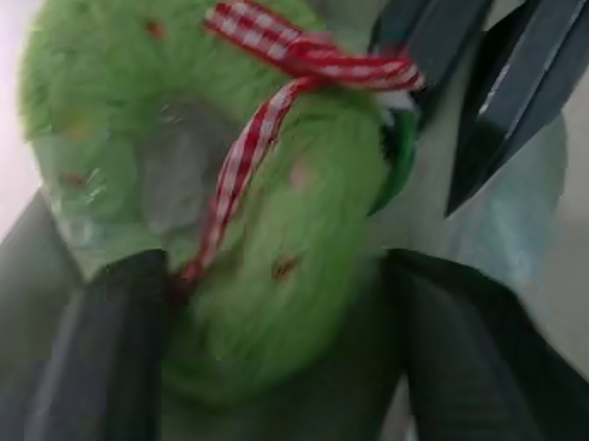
Q1. How far off is the surface at (325, 48) from the surface at (163, 268), in cm?
A1. 3.9 cm.

Q2. How far off is the surface at (146, 218) from the surface at (179, 314), in cm?
A2. 2.3 cm.

Q3. How far off is the surface at (514, 107) from the surface at (153, 11), in cm?
A3. 6.0 cm.

Q4. Work out how far the surface at (514, 107) is from the camera's viewpoint. Measure in cm.
A4. 11.6 cm.

Q5. What distance separates the surface at (325, 48) from the camera, in cm?
A5. 9.8 cm.

Q6. Let me know the depth of the surface at (163, 268). Measure in cm.
A6. 9.4 cm.

